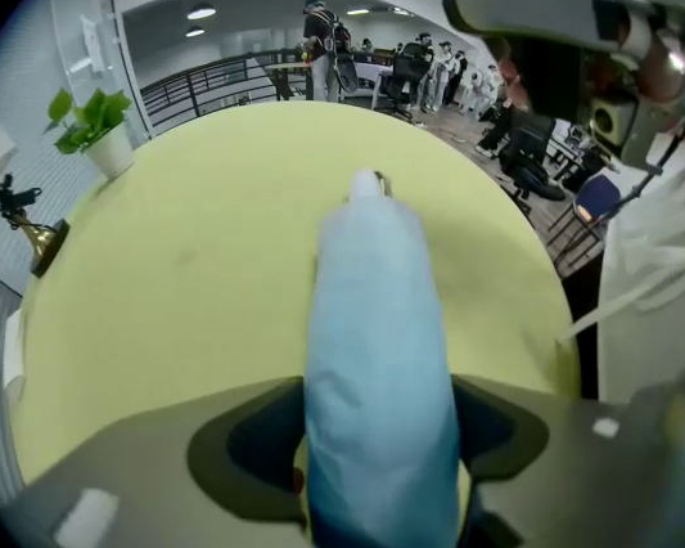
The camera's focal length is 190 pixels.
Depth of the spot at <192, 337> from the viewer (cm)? 12.4cm
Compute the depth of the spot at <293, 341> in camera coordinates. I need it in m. 0.127m
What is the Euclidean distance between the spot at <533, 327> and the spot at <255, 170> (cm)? 37.0cm
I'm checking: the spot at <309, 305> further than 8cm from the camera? Yep
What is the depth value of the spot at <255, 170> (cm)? 23.7cm
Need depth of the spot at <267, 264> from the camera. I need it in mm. 158mm
